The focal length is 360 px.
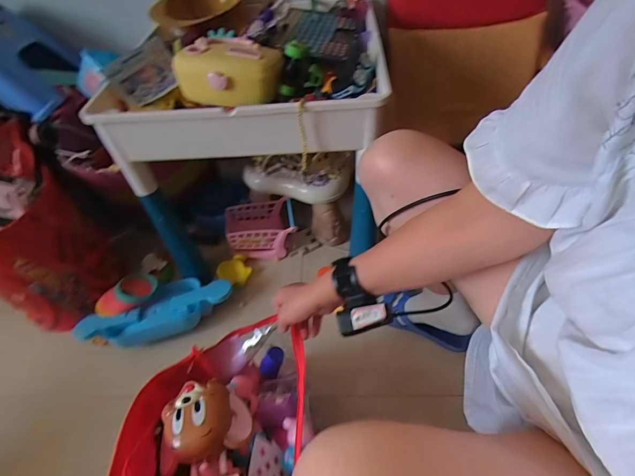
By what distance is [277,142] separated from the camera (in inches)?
24.21

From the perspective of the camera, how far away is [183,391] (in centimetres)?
50.8

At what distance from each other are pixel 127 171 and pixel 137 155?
5.6 centimetres

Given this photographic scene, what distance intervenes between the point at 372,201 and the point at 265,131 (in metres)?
0.229

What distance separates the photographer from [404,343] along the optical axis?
86.0cm

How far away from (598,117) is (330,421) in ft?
2.178

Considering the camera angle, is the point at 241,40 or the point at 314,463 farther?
the point at 241,40

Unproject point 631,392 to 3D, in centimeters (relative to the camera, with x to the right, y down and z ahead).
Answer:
(19.4, 9.6, 22.2)

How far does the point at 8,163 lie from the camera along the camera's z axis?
29.83 inches

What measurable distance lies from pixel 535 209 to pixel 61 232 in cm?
82.6

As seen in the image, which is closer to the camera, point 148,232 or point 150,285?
point 150,285

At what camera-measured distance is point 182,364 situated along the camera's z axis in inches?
21.89

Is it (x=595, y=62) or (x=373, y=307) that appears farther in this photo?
(x=373, y=307)

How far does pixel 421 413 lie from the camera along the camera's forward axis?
708 mm

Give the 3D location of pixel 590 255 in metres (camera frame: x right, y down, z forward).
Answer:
(0.192, 0.012, 0.252)

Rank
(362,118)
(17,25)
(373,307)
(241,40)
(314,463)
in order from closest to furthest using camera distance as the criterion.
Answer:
(314,463) < (373,307) < (362,118) < (241,40) < (17,25)

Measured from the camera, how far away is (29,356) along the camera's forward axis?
0.903 m

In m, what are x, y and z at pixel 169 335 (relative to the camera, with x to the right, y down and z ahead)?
(-0.342, 0.227, 0.832)

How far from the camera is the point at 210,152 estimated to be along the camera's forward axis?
625 mm

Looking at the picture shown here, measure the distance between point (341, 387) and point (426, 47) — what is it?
2.576ft

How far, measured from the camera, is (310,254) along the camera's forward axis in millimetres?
987

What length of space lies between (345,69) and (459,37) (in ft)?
1.128

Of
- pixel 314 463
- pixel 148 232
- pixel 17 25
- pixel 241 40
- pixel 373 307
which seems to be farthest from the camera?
pixel 148 232
